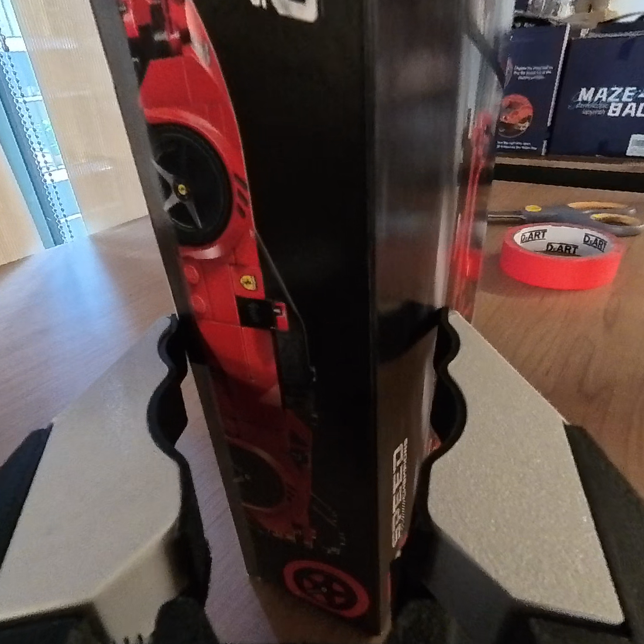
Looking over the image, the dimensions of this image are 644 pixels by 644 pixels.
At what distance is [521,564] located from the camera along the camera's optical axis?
0.064 m

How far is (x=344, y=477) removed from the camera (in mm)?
124

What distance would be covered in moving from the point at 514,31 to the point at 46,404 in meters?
0.835

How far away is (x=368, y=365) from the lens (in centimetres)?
10.5

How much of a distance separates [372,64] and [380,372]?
2.36 inches

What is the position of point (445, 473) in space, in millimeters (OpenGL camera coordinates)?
(21, -26, -78)

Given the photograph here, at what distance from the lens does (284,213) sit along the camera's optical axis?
0.094m

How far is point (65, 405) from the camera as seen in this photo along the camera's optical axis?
291 mm

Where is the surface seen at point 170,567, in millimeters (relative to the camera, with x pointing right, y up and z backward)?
(-23, -37, -68)

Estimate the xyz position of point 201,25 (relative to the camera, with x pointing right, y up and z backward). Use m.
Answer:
(-0.020, 0.050, -0.083)

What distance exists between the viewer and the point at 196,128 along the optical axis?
92mm

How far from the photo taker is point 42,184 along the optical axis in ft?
1.737

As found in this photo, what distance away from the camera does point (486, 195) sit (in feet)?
0.630

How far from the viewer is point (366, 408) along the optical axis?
0.362ft
